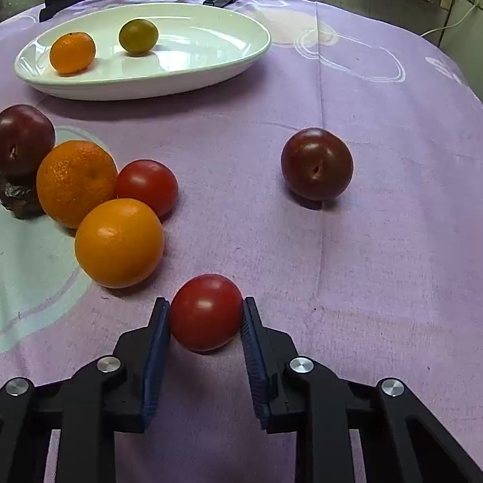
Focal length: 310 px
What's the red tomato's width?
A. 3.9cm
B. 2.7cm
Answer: B. 2.7cm
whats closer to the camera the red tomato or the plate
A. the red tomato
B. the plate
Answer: A. the red tomato
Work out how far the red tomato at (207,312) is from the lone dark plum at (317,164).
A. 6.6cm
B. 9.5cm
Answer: B. 9.5cm
